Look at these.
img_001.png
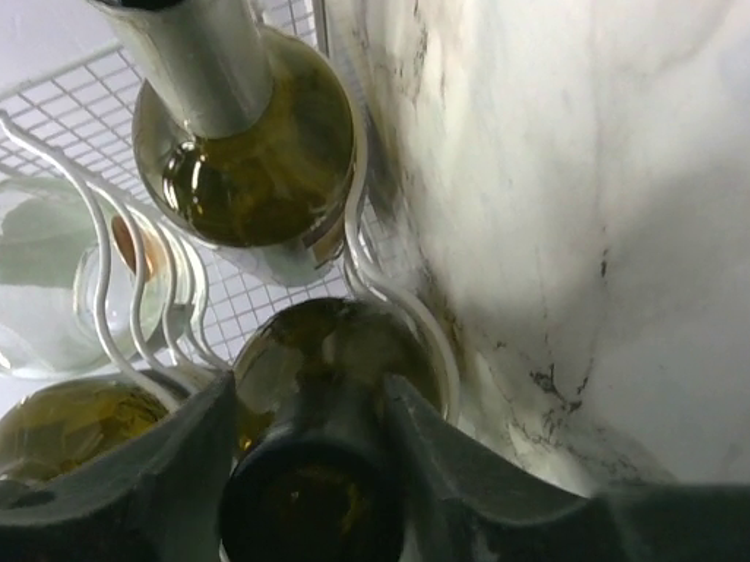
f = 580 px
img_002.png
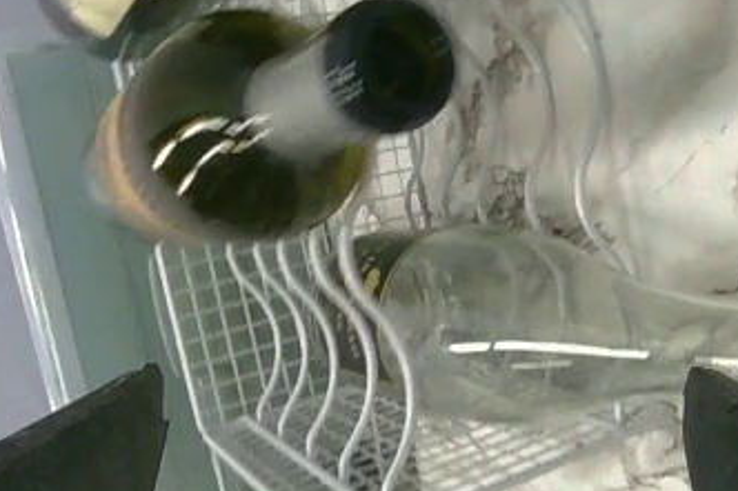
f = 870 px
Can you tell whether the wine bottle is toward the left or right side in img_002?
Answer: left
